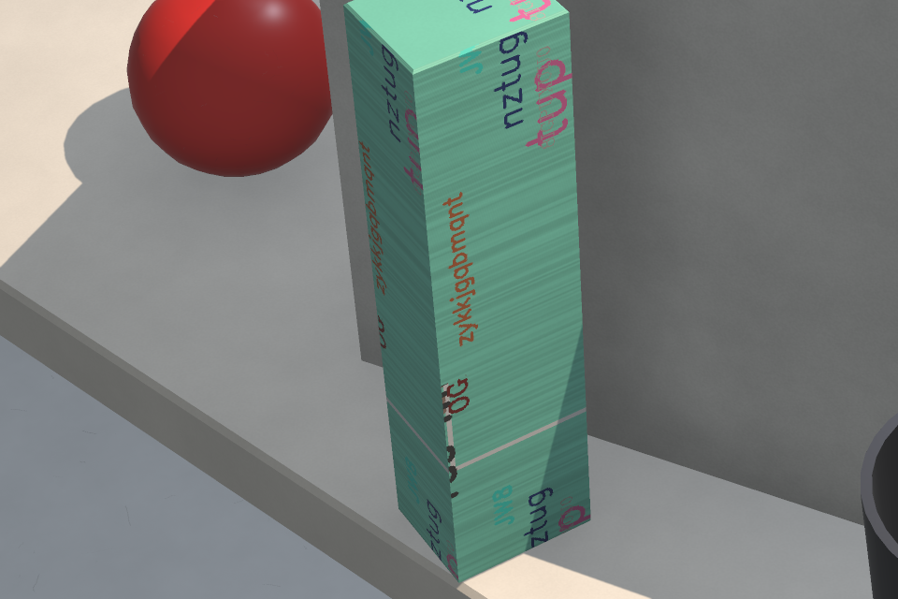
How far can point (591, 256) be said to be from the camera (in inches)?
32.25

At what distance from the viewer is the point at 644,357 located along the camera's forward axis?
83.6 centimetres

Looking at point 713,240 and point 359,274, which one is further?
point 359,274

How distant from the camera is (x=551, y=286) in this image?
77.2cm

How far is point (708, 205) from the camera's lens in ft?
2.565

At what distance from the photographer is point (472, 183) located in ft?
2.402

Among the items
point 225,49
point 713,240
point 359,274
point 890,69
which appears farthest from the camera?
point 225,49

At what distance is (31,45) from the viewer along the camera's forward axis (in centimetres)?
105.2

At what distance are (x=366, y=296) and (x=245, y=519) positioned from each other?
115.7 centimetres

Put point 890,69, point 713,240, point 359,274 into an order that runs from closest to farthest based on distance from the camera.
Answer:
point 890,69
point 713,240
point 359,274

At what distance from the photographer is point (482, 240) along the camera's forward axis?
0.746 m

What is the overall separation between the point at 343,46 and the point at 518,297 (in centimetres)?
10.3

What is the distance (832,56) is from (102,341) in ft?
0.998

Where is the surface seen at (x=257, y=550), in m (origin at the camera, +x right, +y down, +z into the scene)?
(-0.141, 0.185, 1.997)

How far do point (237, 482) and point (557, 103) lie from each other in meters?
0.223

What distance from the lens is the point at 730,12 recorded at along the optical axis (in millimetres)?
733

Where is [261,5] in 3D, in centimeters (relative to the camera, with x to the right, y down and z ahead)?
(-6.5, -10.2, 94.4)

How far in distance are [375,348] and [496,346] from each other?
0.423 ft

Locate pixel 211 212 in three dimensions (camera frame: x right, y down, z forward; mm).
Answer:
(-84, -31, 968)

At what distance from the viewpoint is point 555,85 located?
0.727 metres

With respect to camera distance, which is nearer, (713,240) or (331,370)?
(713,240)

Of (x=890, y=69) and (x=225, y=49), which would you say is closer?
(x=890, y=69)

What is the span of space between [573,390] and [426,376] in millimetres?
49
